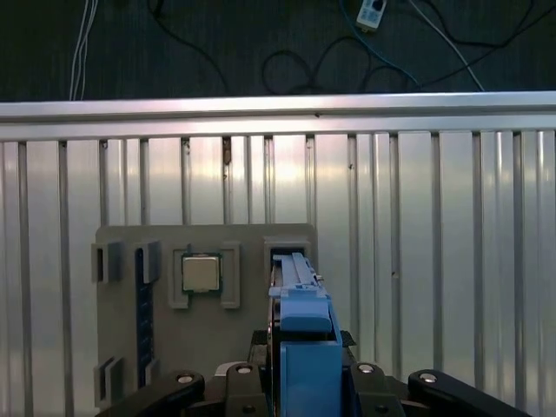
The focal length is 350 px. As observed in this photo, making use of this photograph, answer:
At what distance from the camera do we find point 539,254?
1.075ft

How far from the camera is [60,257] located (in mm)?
331

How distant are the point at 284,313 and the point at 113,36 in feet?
4.44

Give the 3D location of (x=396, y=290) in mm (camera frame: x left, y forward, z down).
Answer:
(-116, 332, 75)

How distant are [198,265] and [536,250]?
0.32m

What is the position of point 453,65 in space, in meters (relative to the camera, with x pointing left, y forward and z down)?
(-0.604, 1.162, -0.505)

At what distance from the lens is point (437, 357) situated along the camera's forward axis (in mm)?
330

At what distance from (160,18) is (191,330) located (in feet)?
3.90

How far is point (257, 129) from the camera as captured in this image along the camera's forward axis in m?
0.33

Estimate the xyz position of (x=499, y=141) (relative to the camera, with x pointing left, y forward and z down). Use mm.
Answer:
(-214, 328, -70)

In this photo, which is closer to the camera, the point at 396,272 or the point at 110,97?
the point at 396,272

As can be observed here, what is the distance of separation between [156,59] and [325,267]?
43.86 inches

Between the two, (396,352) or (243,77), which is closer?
(396,352)

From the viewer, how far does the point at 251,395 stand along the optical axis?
0.308ft

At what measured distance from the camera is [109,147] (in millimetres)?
332

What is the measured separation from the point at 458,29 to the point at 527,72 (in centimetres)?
27.8

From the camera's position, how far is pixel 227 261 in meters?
0.31

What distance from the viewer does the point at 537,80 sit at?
116.1 cm

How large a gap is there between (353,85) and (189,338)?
1061 millimetres

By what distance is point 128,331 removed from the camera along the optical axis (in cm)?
32.3

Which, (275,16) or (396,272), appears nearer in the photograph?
(396,272)
